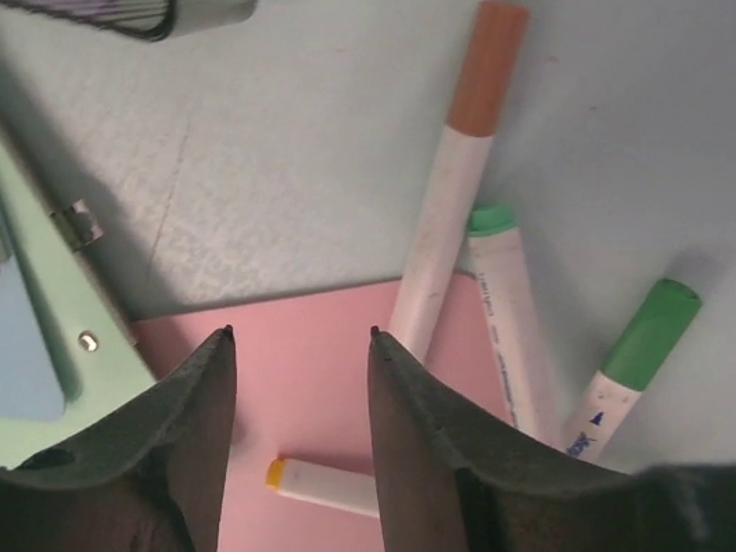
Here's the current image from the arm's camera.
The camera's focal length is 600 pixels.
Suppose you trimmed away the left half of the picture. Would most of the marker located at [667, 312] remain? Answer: Yes
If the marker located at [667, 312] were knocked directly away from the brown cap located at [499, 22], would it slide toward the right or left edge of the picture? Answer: Right
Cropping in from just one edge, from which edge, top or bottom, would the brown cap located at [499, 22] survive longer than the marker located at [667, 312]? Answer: Bottom
